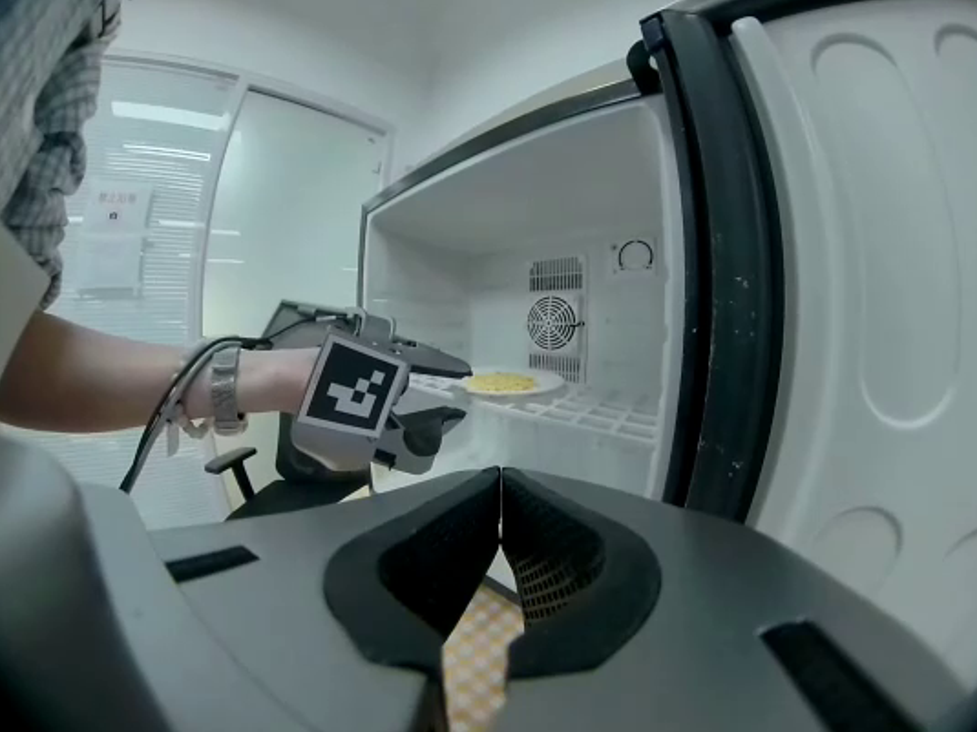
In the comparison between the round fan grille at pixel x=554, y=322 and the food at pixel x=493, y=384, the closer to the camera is the food.
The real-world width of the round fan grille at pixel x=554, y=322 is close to 7.9 centimetres.
